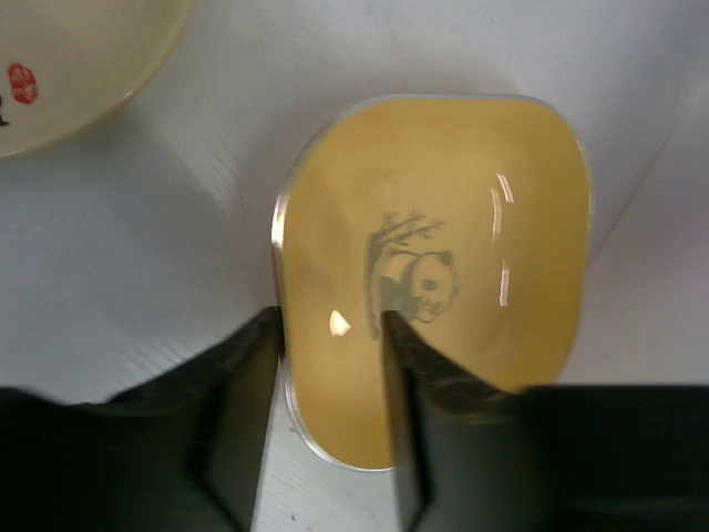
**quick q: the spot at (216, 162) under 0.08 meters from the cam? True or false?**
False

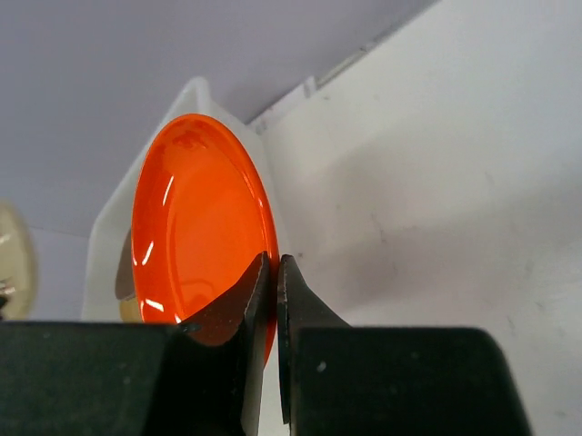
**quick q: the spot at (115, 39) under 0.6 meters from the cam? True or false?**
True

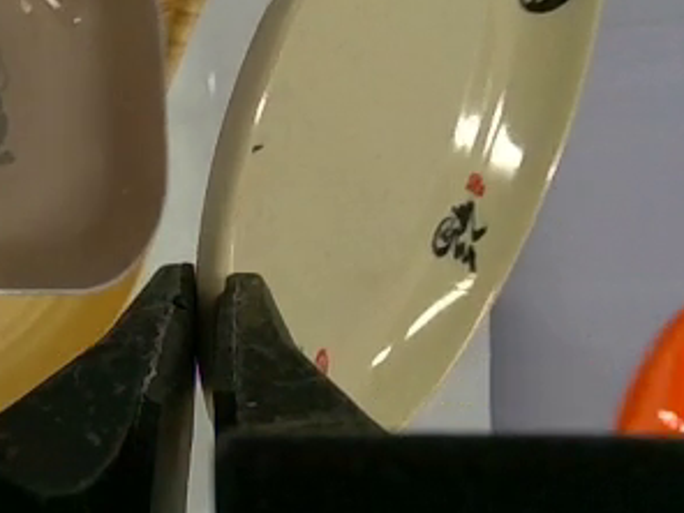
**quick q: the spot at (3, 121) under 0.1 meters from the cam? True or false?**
False

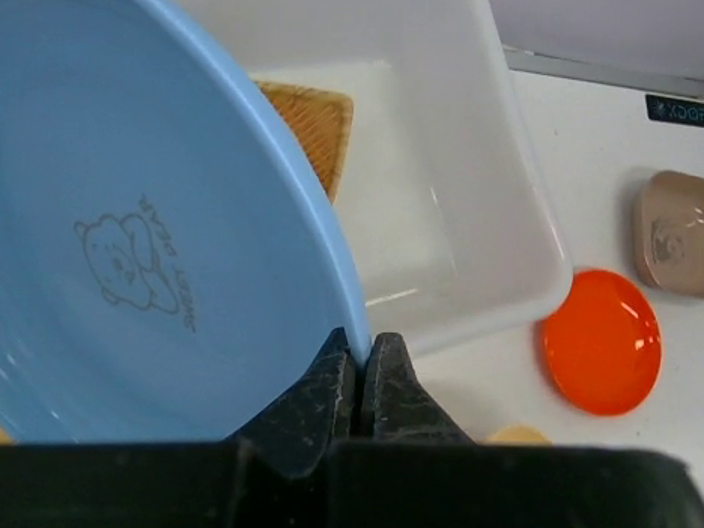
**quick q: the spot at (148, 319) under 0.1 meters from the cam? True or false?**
False

